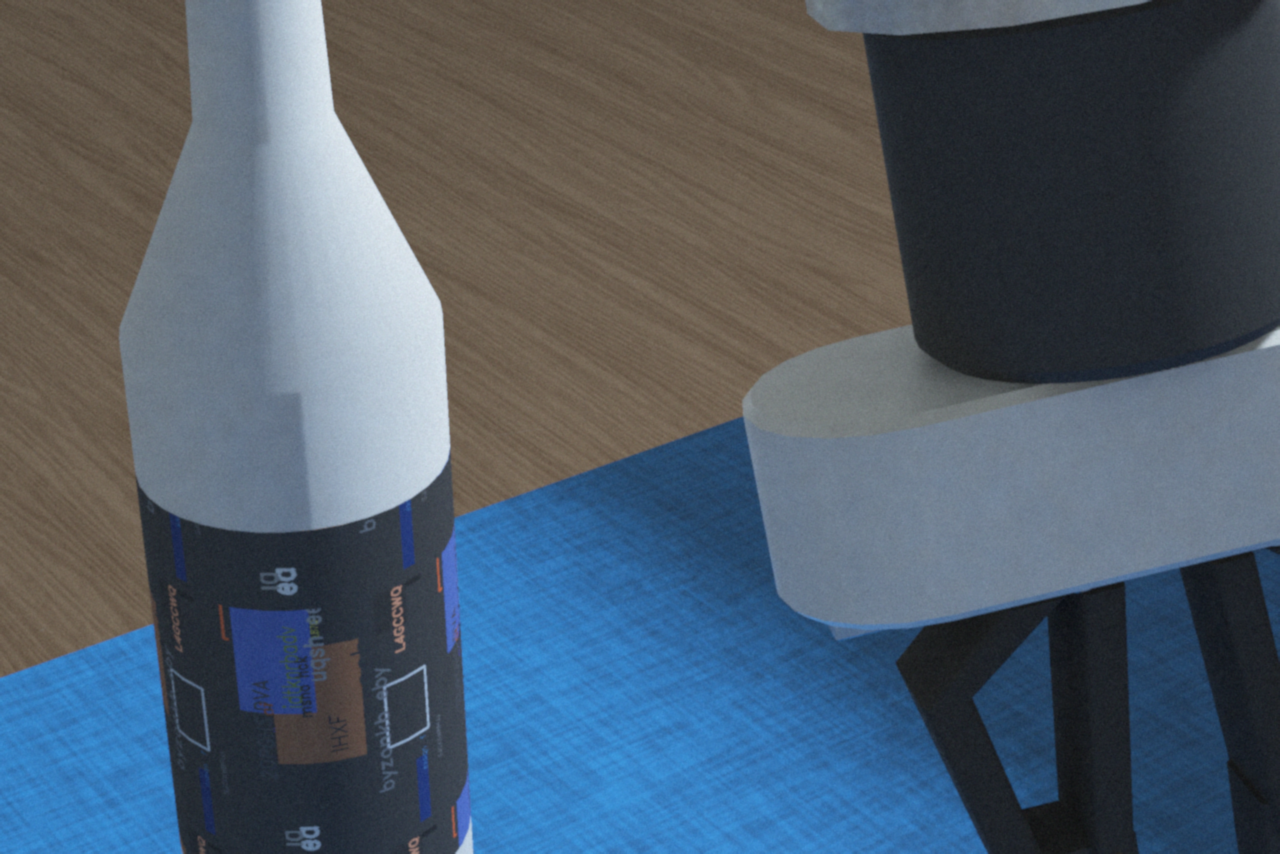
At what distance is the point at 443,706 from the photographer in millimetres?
649

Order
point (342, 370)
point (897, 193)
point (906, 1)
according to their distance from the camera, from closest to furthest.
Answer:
point (906, 1), point (897, 193), point (342, 370)

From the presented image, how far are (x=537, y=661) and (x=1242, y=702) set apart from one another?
0.391 m

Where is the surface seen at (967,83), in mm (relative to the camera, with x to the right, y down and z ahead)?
(51, -54, 406)

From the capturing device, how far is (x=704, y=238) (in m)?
2.727

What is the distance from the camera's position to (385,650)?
625 millimetres

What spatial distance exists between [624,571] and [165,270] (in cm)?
31.0

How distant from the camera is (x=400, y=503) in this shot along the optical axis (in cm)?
61.2

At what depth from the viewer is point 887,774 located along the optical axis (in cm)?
76.8

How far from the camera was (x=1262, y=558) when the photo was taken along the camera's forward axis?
2.865 feet

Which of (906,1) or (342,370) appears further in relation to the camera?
(342,370)

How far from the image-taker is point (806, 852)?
736 millimetres

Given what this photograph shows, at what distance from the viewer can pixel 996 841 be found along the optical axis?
1.505 ft

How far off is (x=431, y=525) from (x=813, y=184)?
225.8 centimetres

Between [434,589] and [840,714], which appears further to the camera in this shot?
[840,714]

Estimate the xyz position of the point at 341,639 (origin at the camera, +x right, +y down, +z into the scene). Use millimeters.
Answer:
(-71, 50, 617)

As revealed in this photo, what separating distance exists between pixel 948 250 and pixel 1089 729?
0.302ft

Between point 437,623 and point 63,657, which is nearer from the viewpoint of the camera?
point 437,623

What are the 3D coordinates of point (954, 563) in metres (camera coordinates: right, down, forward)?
(0.052, 0.022, 0.427)

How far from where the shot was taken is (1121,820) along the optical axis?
45.9 centimetres

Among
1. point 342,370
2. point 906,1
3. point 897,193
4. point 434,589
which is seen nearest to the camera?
point 906,1

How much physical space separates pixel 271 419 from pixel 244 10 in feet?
0.299

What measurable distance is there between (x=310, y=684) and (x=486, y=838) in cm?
14.0
